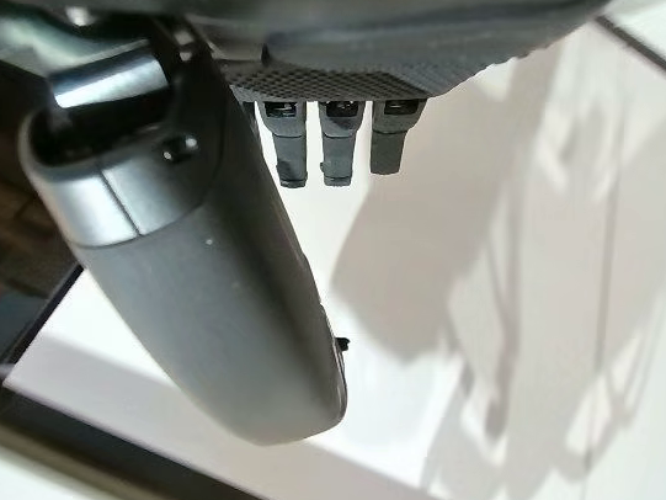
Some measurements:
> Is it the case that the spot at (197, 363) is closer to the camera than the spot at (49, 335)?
Yes
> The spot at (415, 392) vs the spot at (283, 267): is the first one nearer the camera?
No
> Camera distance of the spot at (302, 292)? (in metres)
0.078 m
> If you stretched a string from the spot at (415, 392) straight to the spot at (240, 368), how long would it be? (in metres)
0.287 m
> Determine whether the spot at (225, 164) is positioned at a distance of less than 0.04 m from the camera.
No
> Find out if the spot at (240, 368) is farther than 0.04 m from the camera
Yes
